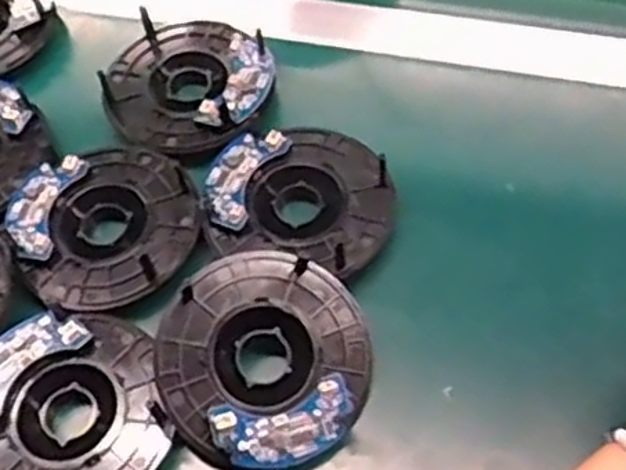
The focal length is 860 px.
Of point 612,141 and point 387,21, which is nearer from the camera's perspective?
point 612,141

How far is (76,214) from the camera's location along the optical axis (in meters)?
0.468

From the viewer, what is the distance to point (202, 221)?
18.25 inches

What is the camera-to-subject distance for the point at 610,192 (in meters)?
0.475

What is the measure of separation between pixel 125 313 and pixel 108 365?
0.034 metres

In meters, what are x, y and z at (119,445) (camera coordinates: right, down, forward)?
(-0.091, 0.099, 0.402)

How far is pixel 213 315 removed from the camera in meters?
0.420

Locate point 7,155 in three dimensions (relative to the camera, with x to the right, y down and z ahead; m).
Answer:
(-0.177, -0.046, 0.497)

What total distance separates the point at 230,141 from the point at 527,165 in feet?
0.547

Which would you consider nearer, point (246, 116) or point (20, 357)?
point (20, 357)

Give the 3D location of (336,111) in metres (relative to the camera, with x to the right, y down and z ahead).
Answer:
(0.014, -0.073, 0.508)

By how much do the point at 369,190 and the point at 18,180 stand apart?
19.9 cm

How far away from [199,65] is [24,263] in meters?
0.167

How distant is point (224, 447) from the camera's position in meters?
0.395

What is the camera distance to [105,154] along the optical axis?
497mm

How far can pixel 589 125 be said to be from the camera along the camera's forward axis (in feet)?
1.597

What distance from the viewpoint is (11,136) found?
0.502 meters

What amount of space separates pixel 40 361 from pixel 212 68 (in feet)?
0.691

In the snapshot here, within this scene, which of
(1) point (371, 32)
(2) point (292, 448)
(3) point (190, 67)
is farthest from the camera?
(1) point (371, 32)

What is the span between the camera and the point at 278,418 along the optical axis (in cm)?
40.0

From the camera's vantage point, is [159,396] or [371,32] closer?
[159,396]

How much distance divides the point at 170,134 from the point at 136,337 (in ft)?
0.430

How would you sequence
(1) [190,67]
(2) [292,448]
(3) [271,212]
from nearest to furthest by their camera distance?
(2) [292,448]
(3) [271,212]
(1) [190,67]
